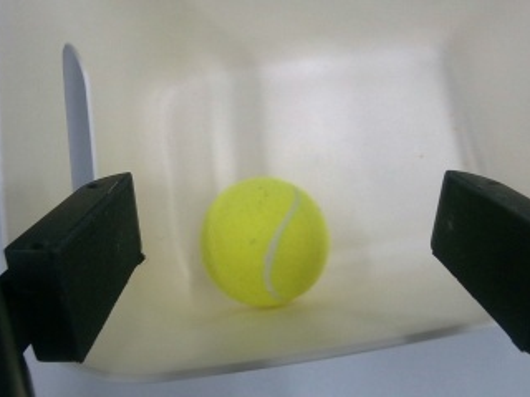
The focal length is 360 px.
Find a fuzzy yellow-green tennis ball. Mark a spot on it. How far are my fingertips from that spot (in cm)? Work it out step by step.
Where the fingertips would meet: at (289, 219), depth: about 11.2 cm
Fuzzy yellow-green tennis ball: at (265, 242), depth: about 20.5 cm
Ahead = object depth - fingertip depth = 20.5 - 11.2 = 9.3 cm
Right of the fingertips: about -0.6 cm
Down from the fingertips: about 1.9 cm
Distance = sqrt(ahead^2 + right^2 + down^2) = sqrt(9.3^2 + (-0.6)^2 + 1.9^2) = 9.5 cm
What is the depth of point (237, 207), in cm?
21.3
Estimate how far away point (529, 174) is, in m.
0.22
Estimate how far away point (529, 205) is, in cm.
7.8
